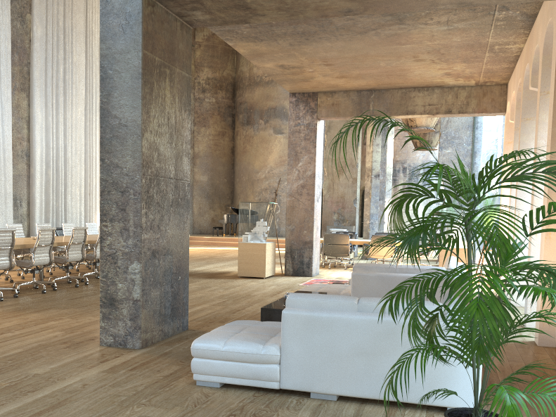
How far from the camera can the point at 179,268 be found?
256 inches

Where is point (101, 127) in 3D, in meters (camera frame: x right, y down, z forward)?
(-1.65, -0.75, 5.81)

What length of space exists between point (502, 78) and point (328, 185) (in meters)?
8.93

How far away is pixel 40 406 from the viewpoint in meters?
3.90

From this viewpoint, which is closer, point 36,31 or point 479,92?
point 479,92

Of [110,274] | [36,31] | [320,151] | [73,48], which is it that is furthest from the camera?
[73,48]

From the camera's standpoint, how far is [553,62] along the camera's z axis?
6.58m

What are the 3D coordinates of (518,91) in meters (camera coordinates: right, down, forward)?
(3.83, -1.85, 10.27)

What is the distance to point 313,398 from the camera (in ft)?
14.1

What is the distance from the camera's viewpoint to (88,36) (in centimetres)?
1987

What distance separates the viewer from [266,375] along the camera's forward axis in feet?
14.3

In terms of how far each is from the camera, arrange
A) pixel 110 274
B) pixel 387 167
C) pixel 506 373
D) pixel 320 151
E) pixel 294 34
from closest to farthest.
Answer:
pixel 506 373 < pixel 110 274 < pixel 294 34 < pixel 320 151 < pixel 387 167

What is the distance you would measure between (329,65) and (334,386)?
25.0 feet

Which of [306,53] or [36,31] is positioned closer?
[306,53]

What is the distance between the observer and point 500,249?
9.19 feet

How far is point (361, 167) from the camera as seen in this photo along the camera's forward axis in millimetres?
27190

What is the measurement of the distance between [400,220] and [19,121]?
1579 cm

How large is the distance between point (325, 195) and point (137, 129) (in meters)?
14.7

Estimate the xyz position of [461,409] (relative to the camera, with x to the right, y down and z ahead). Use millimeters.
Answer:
(989, 1082, 3282)

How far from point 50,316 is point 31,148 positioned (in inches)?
441

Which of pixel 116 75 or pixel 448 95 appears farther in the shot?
pixel 448 95

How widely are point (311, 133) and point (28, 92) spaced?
883 centimetres

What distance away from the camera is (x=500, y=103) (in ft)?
40.0
